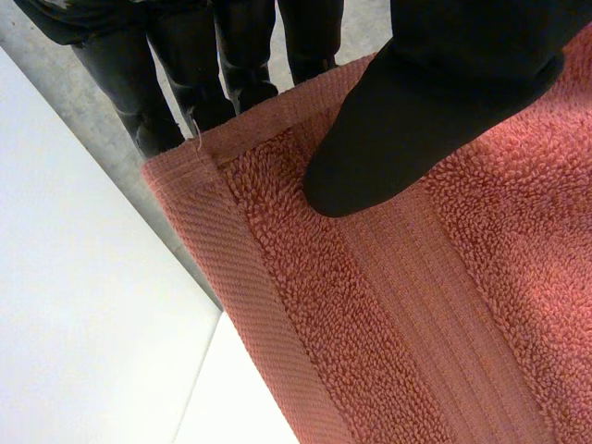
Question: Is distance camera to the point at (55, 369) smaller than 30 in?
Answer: yep

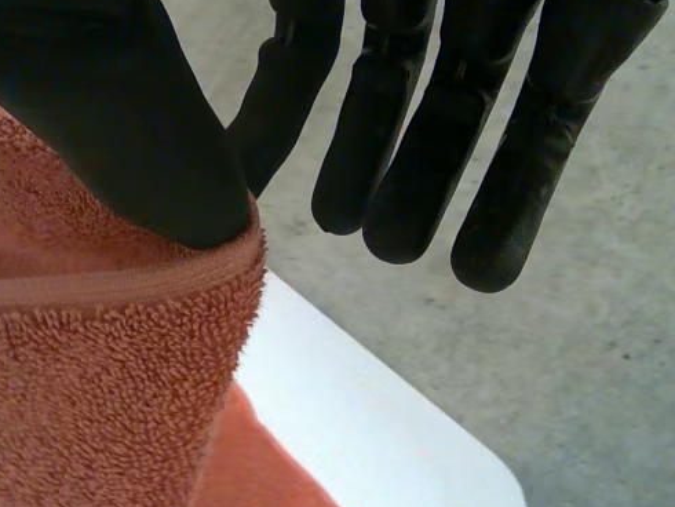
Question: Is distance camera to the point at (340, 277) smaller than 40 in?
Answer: yep

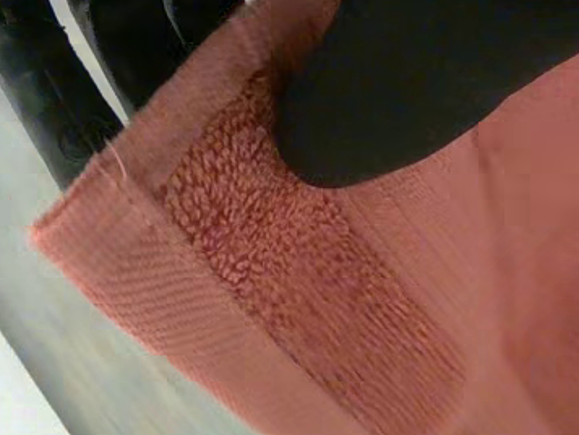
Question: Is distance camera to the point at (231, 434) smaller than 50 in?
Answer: yep

